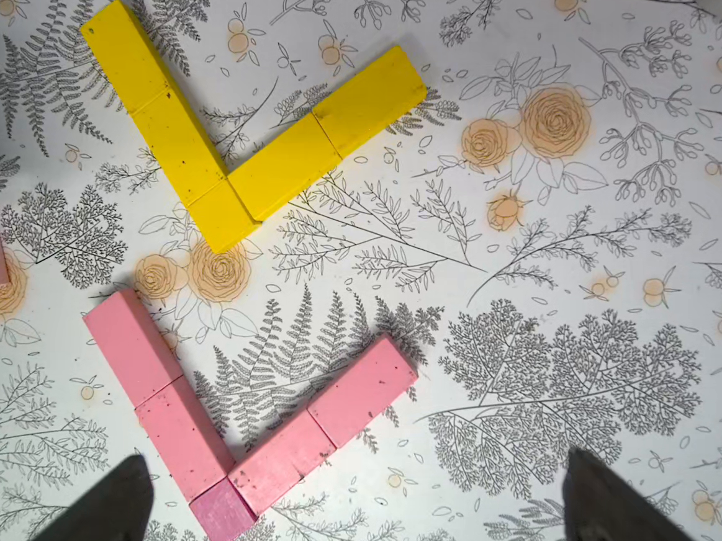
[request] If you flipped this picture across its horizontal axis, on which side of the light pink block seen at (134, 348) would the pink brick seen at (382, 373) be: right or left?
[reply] right
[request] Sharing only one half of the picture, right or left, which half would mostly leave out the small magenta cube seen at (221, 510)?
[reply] right
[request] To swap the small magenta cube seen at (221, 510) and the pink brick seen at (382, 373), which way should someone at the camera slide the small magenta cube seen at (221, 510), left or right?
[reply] right
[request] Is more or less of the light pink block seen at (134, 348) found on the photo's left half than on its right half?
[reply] more
